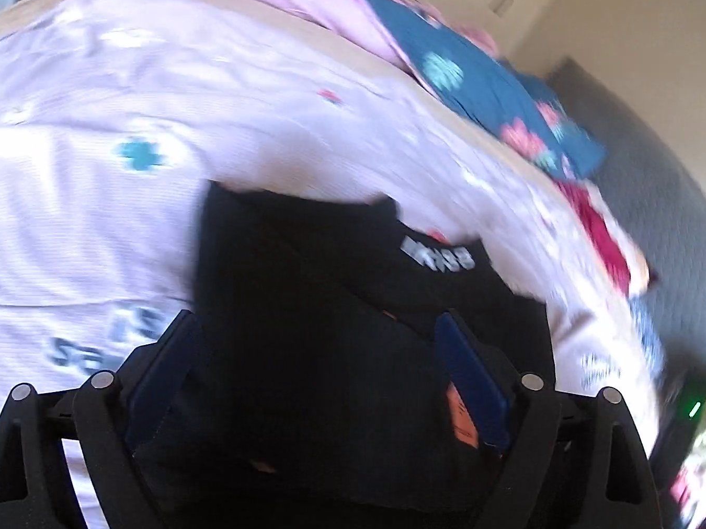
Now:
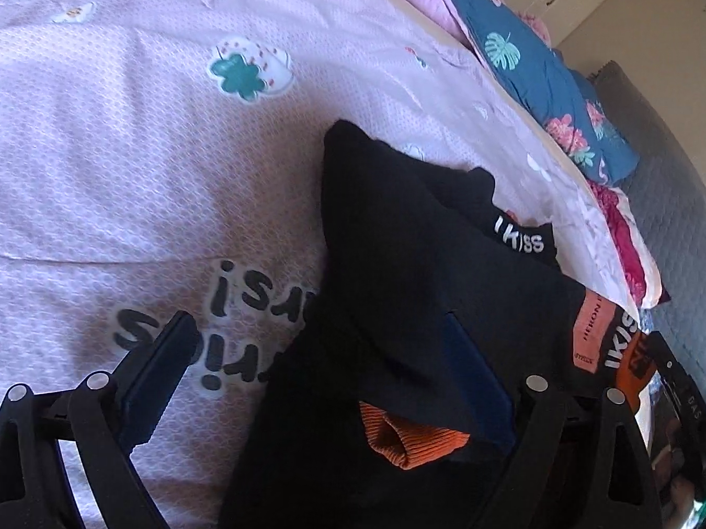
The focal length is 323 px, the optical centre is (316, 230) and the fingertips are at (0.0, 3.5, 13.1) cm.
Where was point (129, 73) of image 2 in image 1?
[57, 165]
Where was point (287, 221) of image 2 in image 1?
[174, 268]
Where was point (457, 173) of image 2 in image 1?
[351, 207]
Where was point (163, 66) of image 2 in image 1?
[82, 155]
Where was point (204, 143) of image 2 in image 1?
[112, 214]
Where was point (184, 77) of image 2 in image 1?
[98, 163]
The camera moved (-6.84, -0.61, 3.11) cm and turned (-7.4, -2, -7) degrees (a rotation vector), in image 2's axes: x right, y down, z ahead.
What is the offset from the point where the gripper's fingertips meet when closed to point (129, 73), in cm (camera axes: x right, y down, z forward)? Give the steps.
Match in image 1: (57, 165)
Lens distortion: too large to triangulate
Depth by eye ~ 13.6 cm
Right of the camera ~ -9.9 cm
Down from the camera ~ -8.3 cm
From the fingertips = (right, down, depth) - fingertips = (-9.9, -8.3, 13.6) - (0.0, 3.5, 13.1) = (-9.9, -11.8, 0.5) cm
Between the fingers? no
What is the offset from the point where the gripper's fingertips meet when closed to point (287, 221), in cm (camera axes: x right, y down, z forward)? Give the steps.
Match in image 1: (174, 268)
Lens distortion: too large to triangulate
Depth by eye ~ 16.0 cm
Right of the camera = (x - centre x) * depth / focal length = (287 - 316) * 16.0 / 323 = -1.4 cm
Down from the camera = (y - centre y) * depth / focal length = (221 - 230) * 16.0 / 323 = -0.4 cm
From the fingertips = (right, down, depth) - fingertips = (-1.4, -0.4, 16.0) - (0.0, 3.5, 13.1) = (-1.4, -3.9, 2.9) cm
Between the fingers? no
